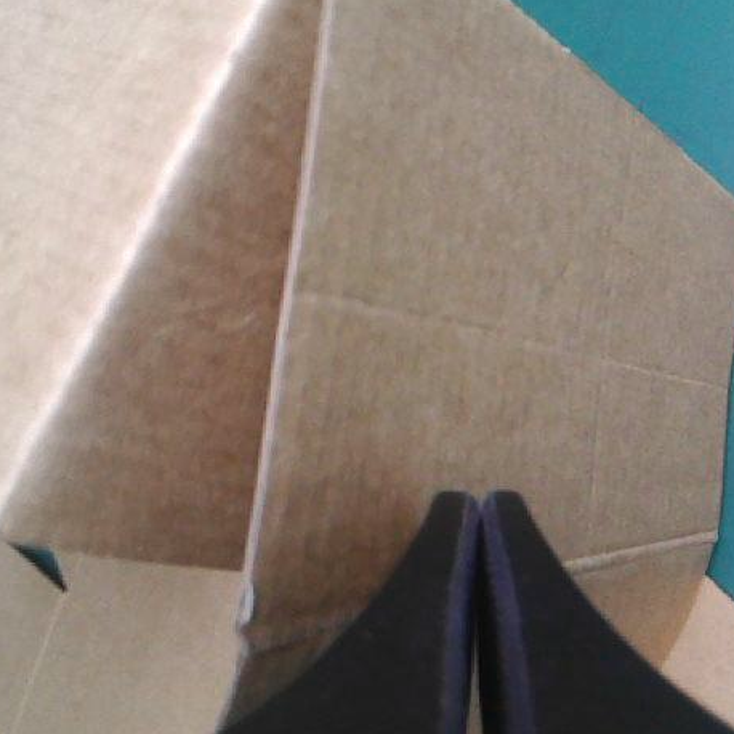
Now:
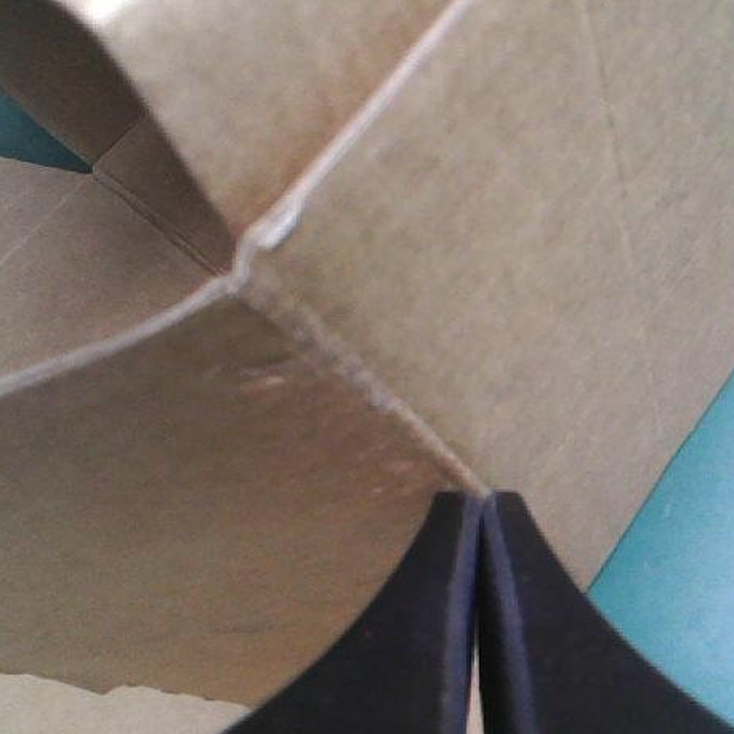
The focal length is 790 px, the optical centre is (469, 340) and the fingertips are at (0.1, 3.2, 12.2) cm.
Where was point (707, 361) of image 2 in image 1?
[701, 307]
